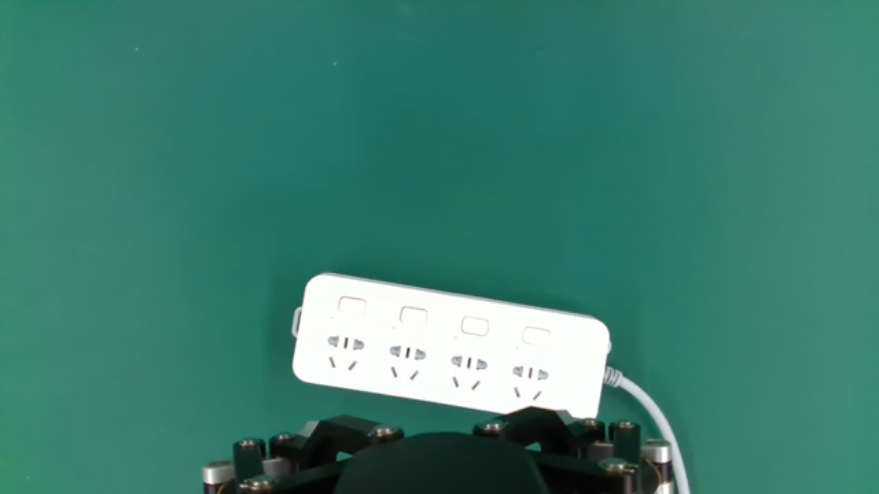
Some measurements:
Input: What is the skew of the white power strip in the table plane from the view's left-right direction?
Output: about 9°
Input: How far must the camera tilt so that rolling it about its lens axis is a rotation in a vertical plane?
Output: about 89°
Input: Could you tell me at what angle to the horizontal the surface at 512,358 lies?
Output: about 1°
